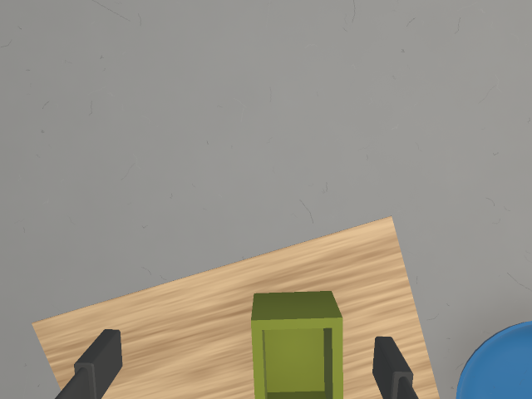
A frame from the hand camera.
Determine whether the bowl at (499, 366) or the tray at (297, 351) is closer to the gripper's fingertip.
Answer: the tray
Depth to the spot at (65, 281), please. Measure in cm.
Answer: 30cm
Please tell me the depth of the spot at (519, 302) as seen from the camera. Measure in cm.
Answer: 30cm
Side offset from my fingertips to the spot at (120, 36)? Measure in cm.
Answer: left: 11cm
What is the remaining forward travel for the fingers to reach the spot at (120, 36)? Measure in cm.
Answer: 15cm
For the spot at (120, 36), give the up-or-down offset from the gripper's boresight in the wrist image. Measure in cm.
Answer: up: 17cm
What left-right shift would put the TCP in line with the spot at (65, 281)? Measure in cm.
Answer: left: 17cm
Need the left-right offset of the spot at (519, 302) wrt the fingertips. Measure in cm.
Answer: right: 22cm
